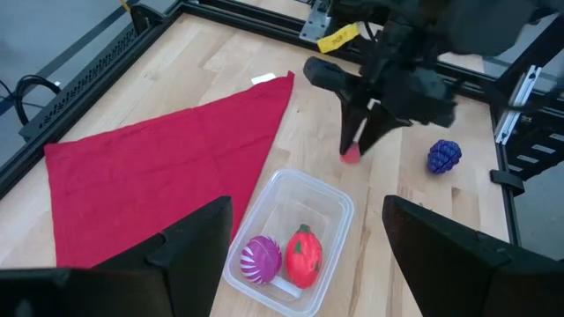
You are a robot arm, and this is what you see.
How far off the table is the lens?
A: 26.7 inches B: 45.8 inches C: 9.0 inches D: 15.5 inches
D: 15.5 inches
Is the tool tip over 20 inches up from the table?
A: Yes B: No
B: No
